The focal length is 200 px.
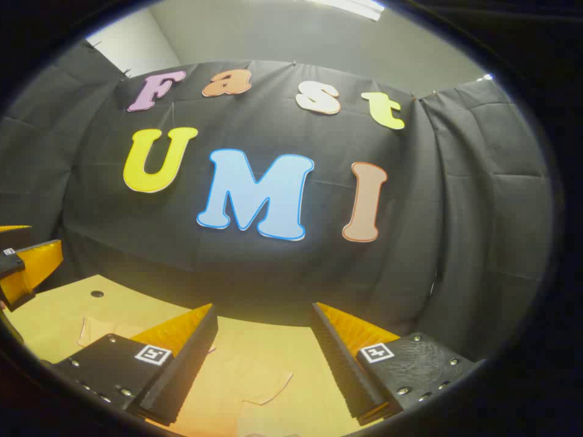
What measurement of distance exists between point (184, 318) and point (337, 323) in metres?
0.104

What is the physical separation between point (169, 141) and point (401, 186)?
36.44 inches

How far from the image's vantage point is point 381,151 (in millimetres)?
678

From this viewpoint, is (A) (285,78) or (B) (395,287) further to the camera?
(A) (285,78)

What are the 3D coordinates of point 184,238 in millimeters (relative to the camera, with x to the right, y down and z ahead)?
(-351, 74, 574)

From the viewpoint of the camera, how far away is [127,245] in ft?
1.705

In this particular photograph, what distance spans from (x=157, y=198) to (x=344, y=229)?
2.169 ft

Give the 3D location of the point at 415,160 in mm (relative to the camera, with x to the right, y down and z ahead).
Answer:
(540, -280, 682)

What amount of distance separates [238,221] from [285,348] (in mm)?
471

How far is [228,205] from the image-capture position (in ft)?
2.034

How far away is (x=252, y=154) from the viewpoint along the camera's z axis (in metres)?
0.638

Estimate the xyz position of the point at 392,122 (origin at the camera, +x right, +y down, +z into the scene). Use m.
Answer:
(0.480, -0.490, 0.705)

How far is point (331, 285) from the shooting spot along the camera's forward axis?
2.020ft

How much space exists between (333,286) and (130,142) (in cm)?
104.5

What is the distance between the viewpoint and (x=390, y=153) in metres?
0.681

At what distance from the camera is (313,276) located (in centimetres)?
61.2

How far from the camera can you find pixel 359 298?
619 mm

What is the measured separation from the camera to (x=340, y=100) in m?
0.701

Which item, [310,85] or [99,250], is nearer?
[99,250]

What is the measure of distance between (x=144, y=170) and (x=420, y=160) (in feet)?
3.742

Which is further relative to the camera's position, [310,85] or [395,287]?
[310,85]
